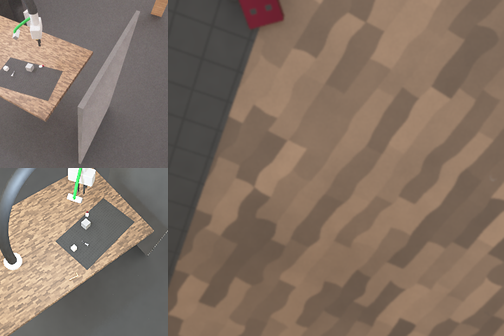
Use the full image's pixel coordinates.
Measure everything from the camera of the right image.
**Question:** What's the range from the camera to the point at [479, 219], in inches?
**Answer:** 12.0 inches

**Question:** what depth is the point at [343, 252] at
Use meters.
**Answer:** 0.316 meters

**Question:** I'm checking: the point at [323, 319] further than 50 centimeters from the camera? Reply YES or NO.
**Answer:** NO

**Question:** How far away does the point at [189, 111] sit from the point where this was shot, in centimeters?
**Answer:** 27.8 centimeters

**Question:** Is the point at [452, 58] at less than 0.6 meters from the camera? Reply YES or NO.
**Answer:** YES

